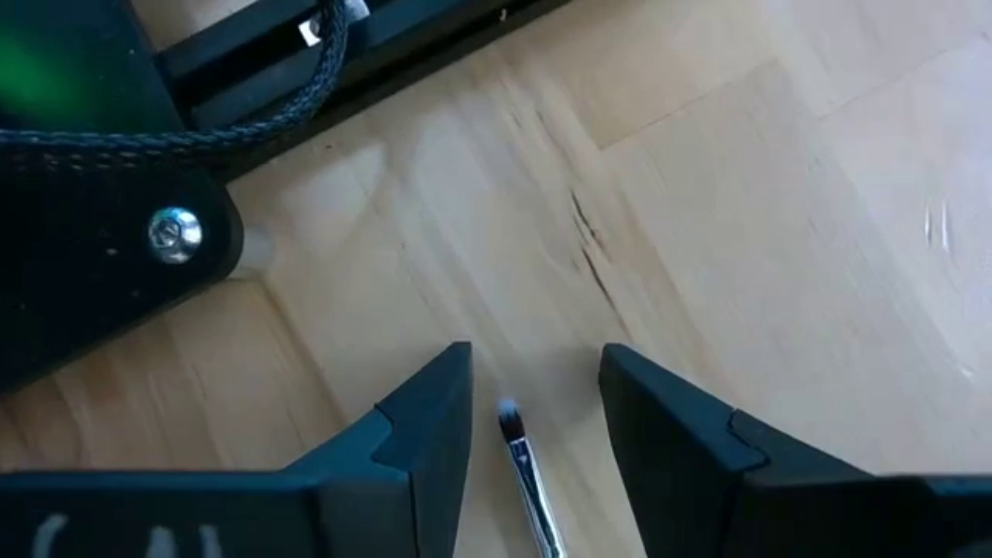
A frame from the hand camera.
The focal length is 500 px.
(1) The thin dark brush is how far from the camera? Roughly is fine.
Solution: ~4 inches.
